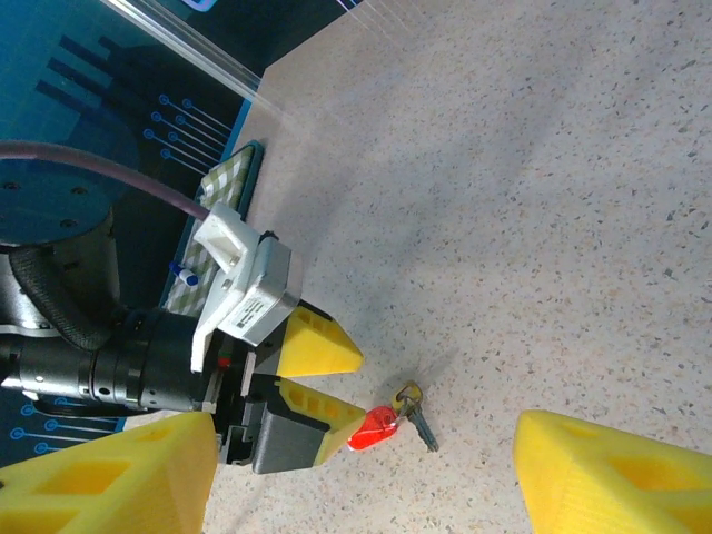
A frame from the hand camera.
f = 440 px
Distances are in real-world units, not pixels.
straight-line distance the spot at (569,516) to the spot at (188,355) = 21.6 cm.
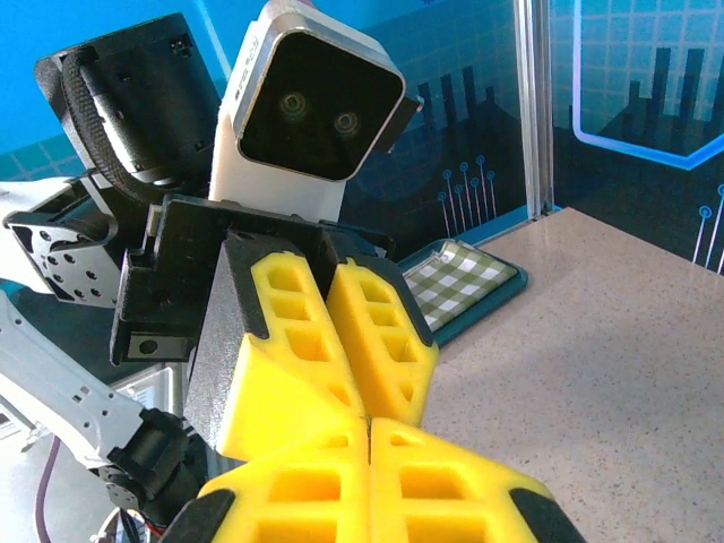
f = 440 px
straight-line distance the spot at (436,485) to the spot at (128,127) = 18.1 cm.
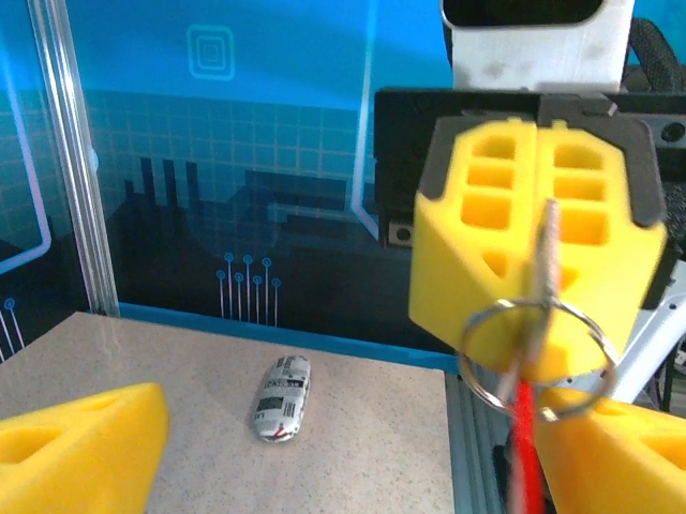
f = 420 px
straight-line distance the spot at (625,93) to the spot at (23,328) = 85.5 cm.
